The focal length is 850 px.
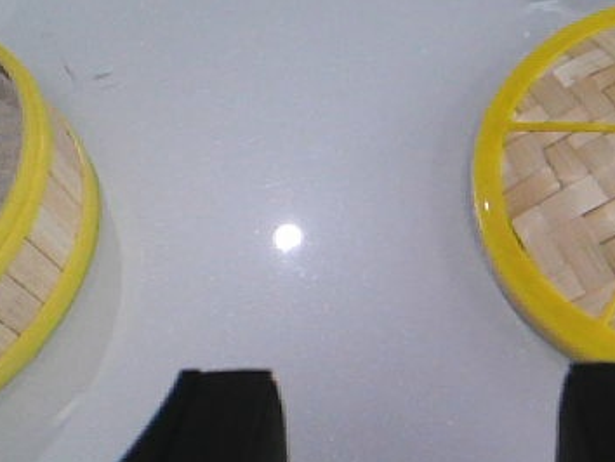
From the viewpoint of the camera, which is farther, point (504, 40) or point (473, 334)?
point (504, 40)

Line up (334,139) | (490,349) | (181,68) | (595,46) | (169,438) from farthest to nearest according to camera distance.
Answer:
(181,68) → (334,139) → (595,46) → (490,349) → (169,438)

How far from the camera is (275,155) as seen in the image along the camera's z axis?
0.466 m

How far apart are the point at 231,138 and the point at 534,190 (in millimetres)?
174

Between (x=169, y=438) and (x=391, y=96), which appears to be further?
(x=391, y=96)

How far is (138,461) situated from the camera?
0.311ft

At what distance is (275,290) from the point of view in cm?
42.5

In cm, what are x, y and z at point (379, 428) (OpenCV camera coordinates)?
(3.2, 8.7, 38.0)

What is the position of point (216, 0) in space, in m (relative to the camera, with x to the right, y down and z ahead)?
(-0.056, -0.143, 0.535)

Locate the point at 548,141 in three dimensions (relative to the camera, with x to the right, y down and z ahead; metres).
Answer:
(0.116, -0.043, 0.402)

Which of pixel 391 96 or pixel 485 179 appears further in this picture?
pixel 391 96

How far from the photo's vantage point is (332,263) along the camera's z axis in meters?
0.426

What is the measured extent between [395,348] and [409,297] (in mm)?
26

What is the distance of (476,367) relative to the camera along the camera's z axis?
1.258ft

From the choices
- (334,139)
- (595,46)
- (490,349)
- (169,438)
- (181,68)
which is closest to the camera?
(169,438)

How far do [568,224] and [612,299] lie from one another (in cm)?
4.0

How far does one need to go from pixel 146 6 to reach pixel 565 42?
0.859ft

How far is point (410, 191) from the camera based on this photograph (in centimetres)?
43.6

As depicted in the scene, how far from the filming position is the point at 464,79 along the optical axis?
1.526 ft

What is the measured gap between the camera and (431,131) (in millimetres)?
453

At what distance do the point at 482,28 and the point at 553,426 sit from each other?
0.232 m

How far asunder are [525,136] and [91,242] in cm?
22.7

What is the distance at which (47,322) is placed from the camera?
1.422ft
